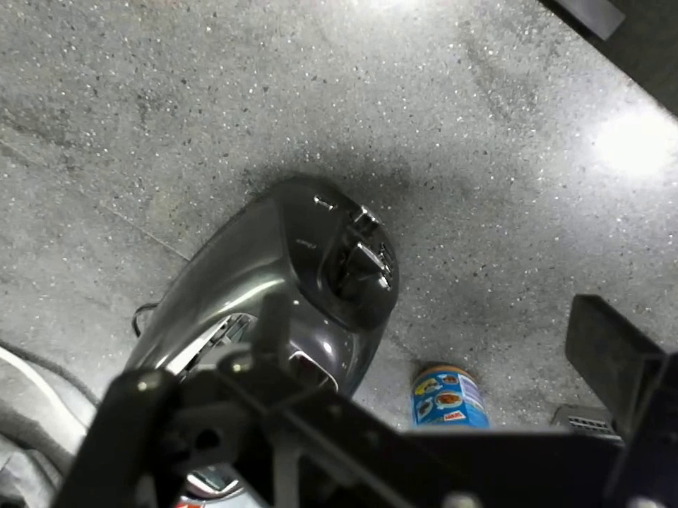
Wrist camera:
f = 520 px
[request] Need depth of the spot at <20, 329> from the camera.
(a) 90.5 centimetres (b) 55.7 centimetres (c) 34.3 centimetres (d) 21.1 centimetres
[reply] (b)
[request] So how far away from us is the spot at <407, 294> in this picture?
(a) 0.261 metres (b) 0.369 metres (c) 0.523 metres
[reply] (c)
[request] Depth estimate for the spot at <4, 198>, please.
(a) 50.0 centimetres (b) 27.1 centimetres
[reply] (a)
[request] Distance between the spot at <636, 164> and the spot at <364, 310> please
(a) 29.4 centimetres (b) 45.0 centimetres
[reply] (a)
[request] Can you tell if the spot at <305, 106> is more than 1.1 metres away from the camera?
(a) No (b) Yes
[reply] (a)
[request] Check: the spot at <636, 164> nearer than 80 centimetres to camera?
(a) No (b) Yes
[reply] (b)
